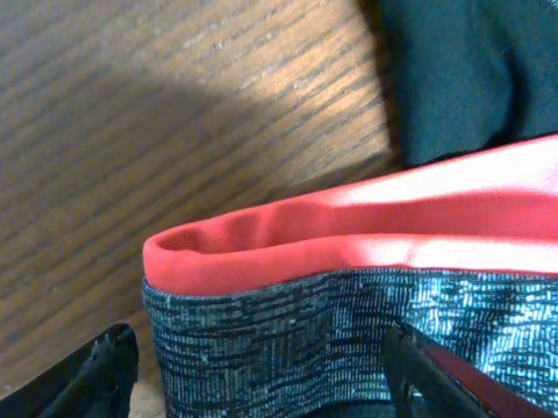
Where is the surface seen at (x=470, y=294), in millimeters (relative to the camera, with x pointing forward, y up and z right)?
(85, -19, 42)

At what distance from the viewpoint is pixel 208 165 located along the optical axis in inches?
4.33

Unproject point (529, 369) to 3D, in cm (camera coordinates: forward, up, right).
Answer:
(8.4, -3.5, 5.4)

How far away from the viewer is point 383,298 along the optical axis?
8.8 cm

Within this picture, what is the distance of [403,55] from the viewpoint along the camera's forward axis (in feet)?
0.36

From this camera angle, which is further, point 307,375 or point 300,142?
point 300,142

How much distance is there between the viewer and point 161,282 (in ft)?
0.26

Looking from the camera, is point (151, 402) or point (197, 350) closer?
point (197, 350)

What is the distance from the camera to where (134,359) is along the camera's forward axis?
0.09m

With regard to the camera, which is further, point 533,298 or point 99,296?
point 99,296

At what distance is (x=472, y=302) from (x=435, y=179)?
0.03 metres

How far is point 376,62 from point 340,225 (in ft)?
0.17

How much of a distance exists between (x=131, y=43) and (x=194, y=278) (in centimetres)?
7.3

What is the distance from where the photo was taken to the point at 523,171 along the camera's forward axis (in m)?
0.10

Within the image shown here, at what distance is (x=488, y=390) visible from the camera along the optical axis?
0.202 ft

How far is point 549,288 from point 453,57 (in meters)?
0.06

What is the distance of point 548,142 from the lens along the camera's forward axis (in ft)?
0.32

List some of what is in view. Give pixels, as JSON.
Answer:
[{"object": "grey band", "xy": [353, 325]}]
